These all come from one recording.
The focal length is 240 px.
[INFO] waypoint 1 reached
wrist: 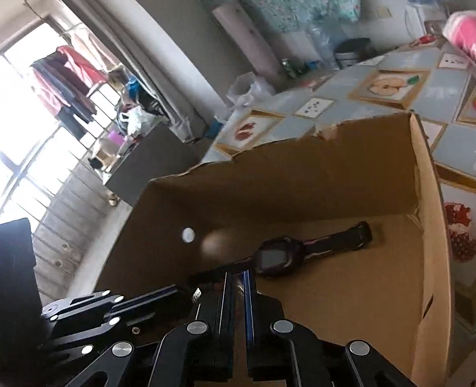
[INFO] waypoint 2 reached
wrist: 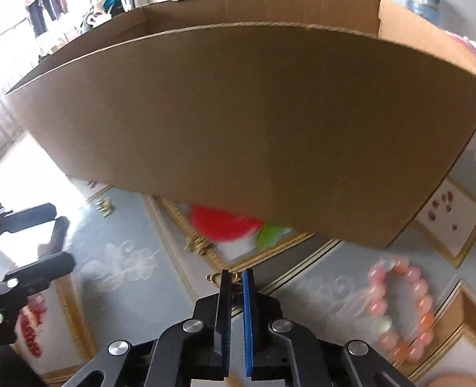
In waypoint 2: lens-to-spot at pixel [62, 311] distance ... 12.1 centimetres
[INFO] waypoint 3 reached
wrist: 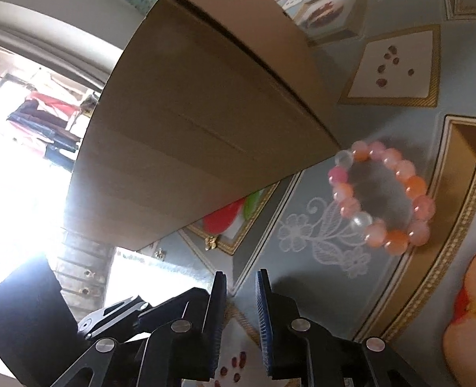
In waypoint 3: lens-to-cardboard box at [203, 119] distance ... 12.1 centimetres
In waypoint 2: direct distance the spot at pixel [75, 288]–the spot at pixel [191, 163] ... 12.0 centimetres
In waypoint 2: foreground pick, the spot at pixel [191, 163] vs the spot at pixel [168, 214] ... The spot at pixel [191, 163]
